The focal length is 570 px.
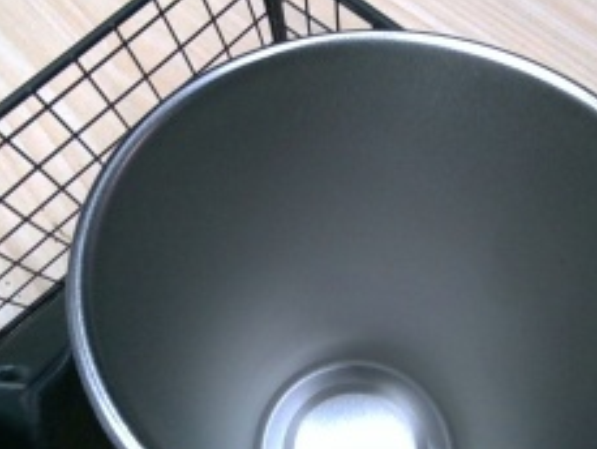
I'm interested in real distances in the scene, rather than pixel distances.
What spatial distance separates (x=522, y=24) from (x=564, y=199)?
0.17 meters

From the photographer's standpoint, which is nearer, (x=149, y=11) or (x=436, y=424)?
(x=436, y=424)

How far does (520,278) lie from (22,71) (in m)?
0.23

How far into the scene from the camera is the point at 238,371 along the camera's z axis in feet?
0.34

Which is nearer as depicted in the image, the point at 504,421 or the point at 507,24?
the point at 504,421

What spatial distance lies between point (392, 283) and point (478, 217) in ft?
0.07

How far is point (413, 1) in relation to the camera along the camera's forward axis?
0.24 metres

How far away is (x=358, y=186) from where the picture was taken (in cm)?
9.7

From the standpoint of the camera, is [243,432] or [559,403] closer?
[559,403]

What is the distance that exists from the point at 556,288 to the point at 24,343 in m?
0.08

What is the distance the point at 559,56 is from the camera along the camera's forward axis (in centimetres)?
22.1

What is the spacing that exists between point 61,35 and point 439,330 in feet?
0.72

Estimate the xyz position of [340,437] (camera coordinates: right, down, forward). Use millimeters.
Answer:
(9, 46, 119)

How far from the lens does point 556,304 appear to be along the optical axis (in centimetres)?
8.7

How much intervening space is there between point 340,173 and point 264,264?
0.82 inches

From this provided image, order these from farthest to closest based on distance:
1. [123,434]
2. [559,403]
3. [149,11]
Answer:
[149,11] > [559,403] > [123,434]

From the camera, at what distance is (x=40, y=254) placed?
211mm

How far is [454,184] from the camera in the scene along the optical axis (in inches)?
3.67

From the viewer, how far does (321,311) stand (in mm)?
114

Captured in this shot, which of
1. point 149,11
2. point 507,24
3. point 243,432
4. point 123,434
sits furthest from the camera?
point 149,11

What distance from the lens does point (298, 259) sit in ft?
0.34

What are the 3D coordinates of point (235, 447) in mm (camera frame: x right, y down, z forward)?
(-11, 41, 103)

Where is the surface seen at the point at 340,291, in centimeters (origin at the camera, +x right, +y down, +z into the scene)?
(0.8, 1.3, 11.1)
